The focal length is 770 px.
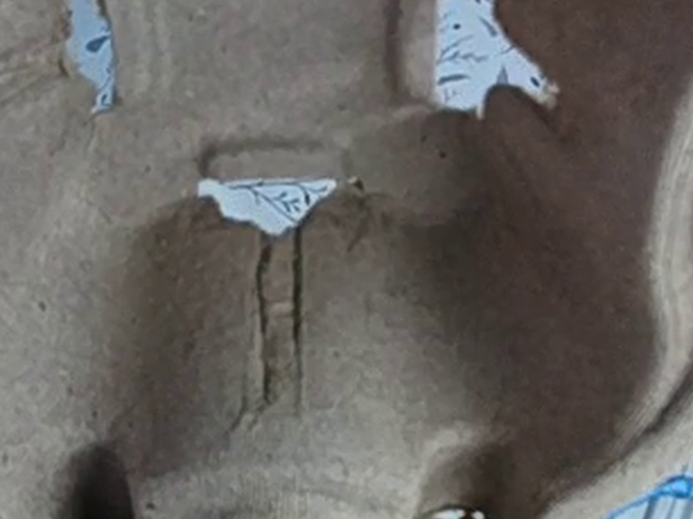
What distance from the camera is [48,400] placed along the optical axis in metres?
0.080

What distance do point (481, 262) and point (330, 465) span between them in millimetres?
29

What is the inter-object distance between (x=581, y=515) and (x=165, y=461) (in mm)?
49

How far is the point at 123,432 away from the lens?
8.1 cm

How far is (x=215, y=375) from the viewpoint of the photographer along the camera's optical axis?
0.263ft

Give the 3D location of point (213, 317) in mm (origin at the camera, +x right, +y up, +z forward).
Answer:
(-14, -6, 82)

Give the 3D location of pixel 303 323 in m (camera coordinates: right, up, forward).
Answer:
(-0.005, -0.007, 0.082)

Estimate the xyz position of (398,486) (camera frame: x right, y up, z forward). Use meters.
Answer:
(0.006, -0.025, 0.082)

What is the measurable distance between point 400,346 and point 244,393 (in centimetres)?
1.8

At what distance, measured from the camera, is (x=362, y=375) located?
8.3cm

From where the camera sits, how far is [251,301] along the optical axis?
0.267ft

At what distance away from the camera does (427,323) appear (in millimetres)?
87

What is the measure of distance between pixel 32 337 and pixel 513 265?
0.055 metres

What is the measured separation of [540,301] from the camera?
8.6 centimetres

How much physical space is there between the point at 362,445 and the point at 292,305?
0.017m

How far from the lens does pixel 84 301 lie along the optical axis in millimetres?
83

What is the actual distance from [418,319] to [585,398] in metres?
0.021

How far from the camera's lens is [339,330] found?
0.271 ft
